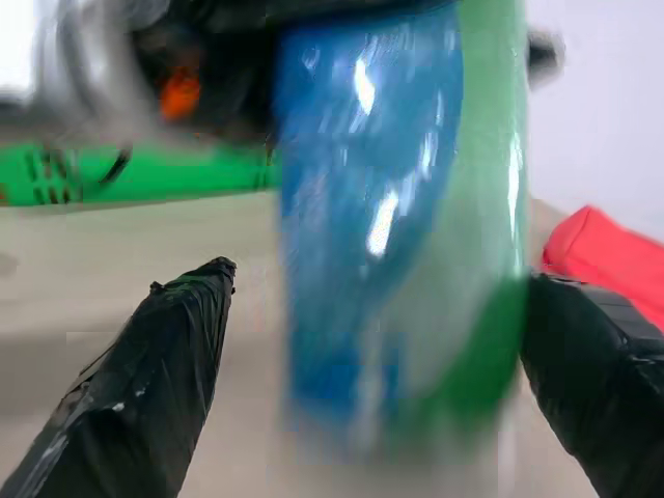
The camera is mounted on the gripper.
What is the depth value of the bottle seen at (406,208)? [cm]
7.5cm, roughly.
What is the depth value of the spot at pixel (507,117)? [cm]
7.8cm, roughly.
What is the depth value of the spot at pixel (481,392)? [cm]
8.1cm, roughly.
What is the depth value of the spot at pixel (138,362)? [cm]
6.1cm, roughly.
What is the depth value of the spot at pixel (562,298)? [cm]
7.5cm, roughly.
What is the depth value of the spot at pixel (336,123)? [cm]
7.6cm, roughly.
